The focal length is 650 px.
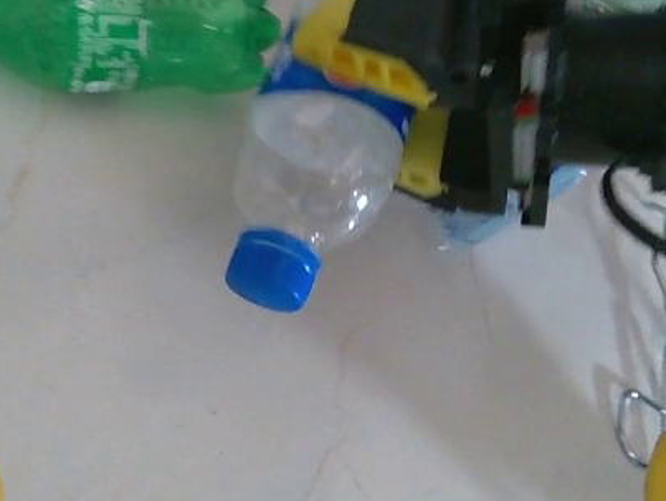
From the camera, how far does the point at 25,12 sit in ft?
0.81

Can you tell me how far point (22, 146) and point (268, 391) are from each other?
150 mm

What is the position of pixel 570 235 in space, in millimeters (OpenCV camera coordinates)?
(168, -11, 465)

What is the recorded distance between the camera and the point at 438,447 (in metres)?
0.33

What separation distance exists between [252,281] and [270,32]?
13.9 cm

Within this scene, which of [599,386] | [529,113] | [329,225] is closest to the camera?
[529,113]

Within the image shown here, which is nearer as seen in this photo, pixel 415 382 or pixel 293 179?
pixel 293 179

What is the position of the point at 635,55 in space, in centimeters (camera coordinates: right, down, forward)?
(9.8, -6.3, 21.1)

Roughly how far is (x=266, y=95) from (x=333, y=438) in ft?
0.51

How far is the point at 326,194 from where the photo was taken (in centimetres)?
23.3

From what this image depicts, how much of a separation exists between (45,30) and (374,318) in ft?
0.66

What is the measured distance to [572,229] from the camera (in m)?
0.47

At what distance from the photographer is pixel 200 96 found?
335 millimetres

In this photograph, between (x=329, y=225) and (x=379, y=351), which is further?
(x=379, y=351)

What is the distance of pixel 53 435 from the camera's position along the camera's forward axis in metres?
0.23

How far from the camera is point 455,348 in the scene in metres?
0.36

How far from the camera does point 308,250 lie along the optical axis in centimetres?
22.9

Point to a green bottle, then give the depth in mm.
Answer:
(113, 27), 257 mm

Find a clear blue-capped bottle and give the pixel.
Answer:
(313, 184)
